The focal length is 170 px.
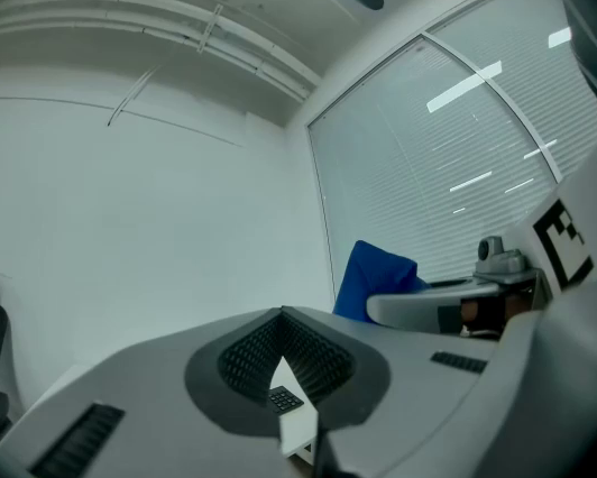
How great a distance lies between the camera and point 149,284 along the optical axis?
0.593 meters

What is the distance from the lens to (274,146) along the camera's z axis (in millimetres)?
1306

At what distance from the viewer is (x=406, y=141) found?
27.39 inches

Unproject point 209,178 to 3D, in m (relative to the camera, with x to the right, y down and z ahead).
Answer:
(-0.529, -0.354, 0.885)

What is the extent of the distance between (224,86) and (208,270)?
61.47 inches

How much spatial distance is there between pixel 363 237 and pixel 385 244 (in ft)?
0.408

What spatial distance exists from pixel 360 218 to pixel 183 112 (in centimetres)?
133.7

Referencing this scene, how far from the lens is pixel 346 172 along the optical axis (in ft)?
3.146

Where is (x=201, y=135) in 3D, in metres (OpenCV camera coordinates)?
(-0.634, -0.682, 0.888)

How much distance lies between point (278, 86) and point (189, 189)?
109.9cm

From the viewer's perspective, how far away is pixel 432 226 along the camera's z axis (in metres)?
0.631

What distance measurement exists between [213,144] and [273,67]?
79.6cm

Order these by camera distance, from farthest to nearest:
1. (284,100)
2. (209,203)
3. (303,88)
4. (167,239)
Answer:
(284,100)
(303,88)
(209,203)
(167,239)

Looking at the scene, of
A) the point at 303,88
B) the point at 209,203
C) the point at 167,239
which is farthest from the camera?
the point at 303,88

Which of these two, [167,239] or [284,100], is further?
[284,100]

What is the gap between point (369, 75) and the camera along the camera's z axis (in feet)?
2.597

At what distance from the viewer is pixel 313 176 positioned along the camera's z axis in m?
1.124

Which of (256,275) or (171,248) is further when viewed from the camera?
(256,275)

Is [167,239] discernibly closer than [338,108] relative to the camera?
Yes

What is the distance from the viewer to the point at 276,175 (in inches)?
49.21

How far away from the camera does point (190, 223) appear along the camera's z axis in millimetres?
772

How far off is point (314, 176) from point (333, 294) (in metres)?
0.773

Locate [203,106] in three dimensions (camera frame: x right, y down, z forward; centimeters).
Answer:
(-69.5, -98.9, 92.4)
